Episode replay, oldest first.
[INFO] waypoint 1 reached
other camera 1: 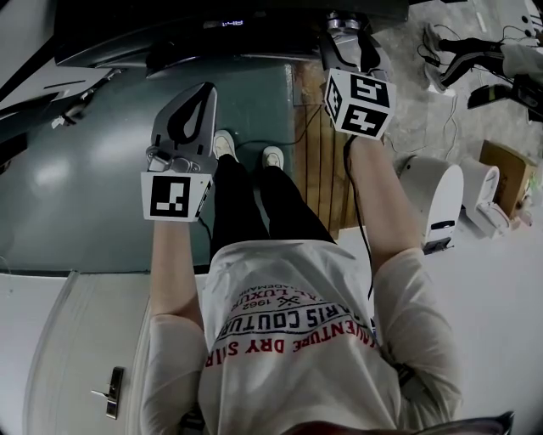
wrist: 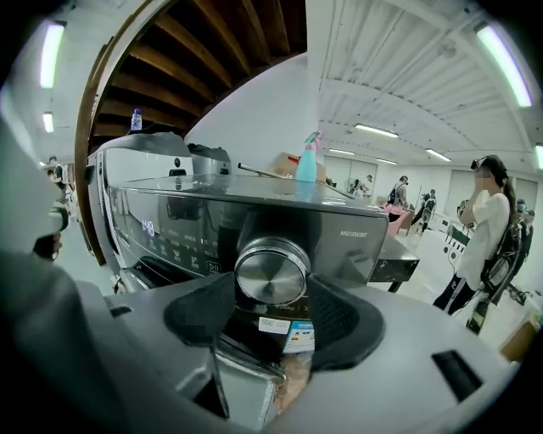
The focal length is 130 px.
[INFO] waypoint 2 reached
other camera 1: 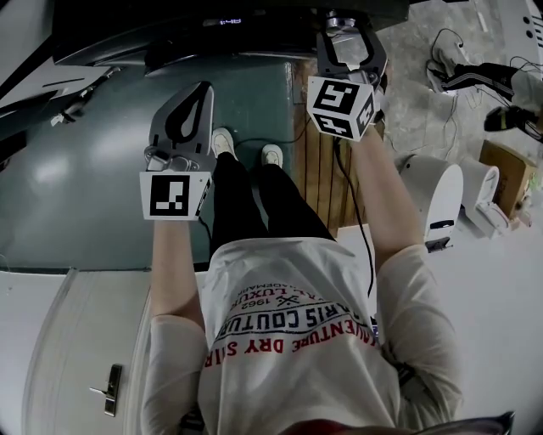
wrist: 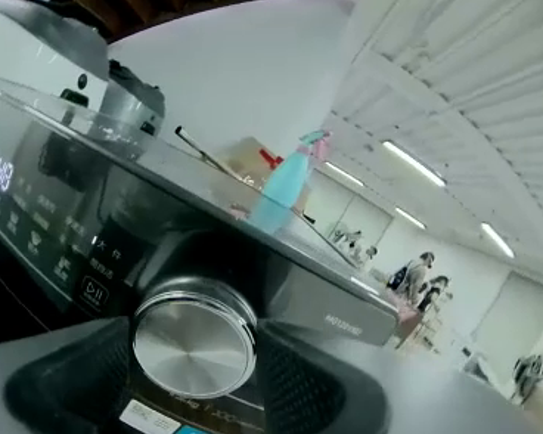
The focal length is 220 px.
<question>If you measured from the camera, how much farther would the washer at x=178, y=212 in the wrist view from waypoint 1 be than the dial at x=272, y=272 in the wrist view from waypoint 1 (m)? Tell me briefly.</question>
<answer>Around 0.024 m deeper.</answer>
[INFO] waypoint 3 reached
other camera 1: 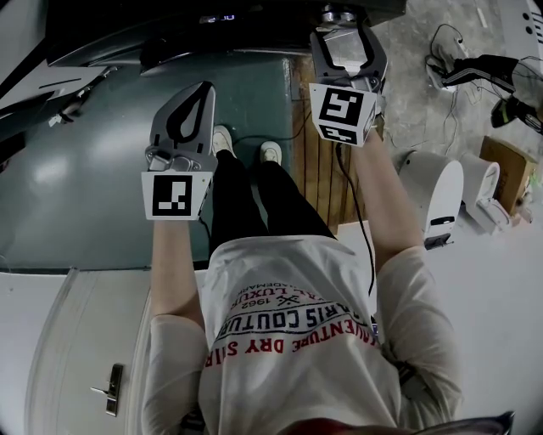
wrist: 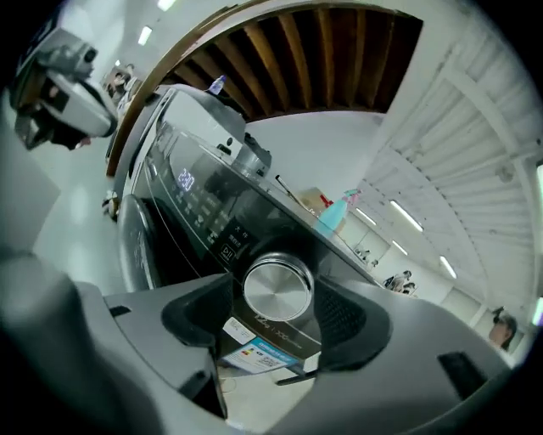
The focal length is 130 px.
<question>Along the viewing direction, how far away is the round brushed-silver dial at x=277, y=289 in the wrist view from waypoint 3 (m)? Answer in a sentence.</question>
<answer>I'd say 0.101 m.</answer>
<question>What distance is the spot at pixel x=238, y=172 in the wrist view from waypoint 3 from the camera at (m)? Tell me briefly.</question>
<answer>0.132 m or so.</answer>
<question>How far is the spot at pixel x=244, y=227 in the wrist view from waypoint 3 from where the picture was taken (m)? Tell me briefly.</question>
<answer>About 0.127 m.</answer>
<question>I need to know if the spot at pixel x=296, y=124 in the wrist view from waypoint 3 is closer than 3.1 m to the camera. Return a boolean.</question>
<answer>True</answer>
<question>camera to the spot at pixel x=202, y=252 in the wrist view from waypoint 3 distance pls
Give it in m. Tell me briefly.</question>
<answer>Estimated at 0.140 m.</answer>
